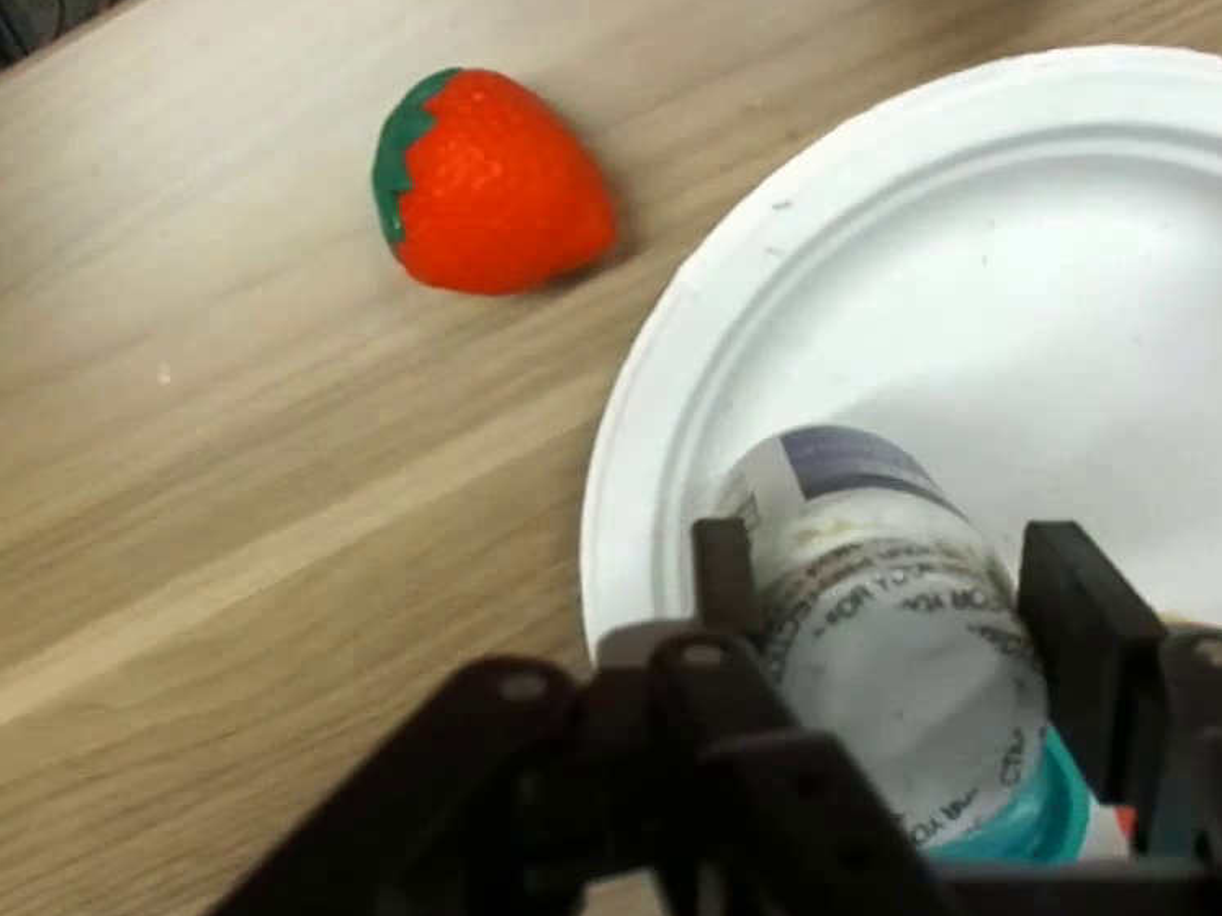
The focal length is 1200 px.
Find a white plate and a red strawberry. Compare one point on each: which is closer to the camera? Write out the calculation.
White plate: at (1177, 360), depth ≈ 27.6 cm
Red strawberry: at (507, 188), depth ≈ 23.0 cm
Compare the depths: 23.0 < 27.6
Closer to the camera: red strawberry
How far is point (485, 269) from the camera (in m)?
0.240
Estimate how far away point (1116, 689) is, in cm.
13.5
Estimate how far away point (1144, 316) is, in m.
0.274
